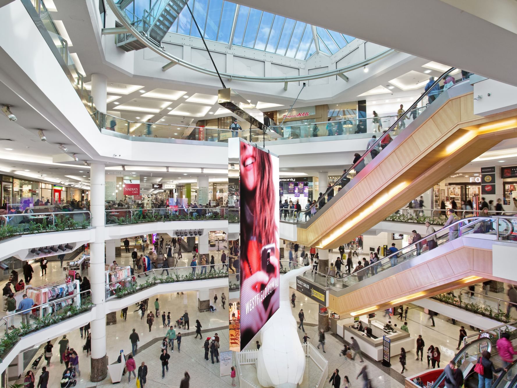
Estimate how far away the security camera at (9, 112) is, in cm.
457.4
